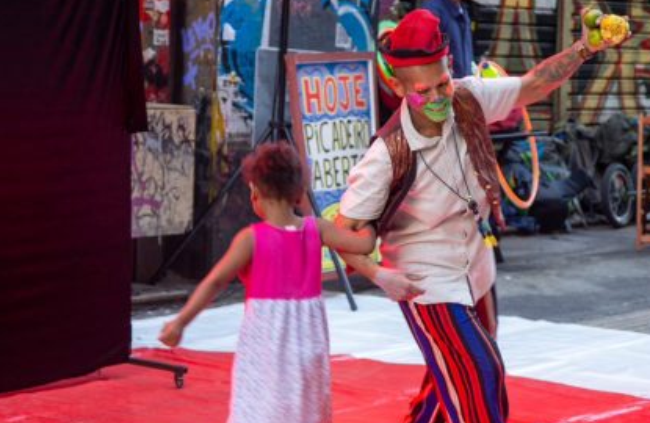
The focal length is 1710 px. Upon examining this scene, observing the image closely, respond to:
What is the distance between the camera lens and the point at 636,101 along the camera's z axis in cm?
1710

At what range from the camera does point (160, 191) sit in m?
10.7

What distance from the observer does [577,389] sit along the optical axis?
822 cm

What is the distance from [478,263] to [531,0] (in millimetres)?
10067

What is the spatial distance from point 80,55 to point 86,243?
2.79ft

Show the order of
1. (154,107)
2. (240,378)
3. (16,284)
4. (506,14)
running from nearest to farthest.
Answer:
(240,378), (16,284), (154,107), (506,14)

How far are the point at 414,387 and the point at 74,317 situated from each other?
1658mm

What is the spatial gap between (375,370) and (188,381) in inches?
38.0

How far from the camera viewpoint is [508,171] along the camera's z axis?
46.2ft

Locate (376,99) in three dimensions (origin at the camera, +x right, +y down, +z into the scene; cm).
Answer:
(34, -73, 1120)

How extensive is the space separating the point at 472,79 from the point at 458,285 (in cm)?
78

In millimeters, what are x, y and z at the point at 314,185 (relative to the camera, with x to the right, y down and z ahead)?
(-68, -160, 10611)

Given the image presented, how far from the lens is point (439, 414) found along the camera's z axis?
242 inches

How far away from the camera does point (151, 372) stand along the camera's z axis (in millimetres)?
8583

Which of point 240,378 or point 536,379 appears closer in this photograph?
point 240,378

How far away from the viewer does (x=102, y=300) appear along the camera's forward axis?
7943 millimetres

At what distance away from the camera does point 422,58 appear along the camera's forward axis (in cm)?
581

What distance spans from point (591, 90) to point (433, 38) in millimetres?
10956

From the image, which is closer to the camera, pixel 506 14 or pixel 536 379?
pixel 536 379

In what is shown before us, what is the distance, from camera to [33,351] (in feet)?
24.9

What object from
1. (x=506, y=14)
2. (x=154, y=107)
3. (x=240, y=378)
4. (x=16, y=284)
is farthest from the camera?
(x=506, y=14)

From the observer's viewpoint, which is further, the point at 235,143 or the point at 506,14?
the point at 506,14

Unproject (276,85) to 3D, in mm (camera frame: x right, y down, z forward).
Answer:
(-305, -793, 10801)
